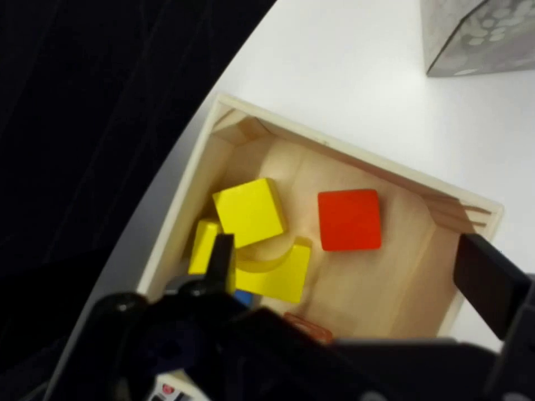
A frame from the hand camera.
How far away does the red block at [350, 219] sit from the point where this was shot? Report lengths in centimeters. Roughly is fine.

20 cm

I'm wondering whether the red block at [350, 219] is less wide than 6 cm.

yep

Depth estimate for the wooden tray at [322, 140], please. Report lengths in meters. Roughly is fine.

0.17 m

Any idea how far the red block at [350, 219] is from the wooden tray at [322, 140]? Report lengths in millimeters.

49 mm

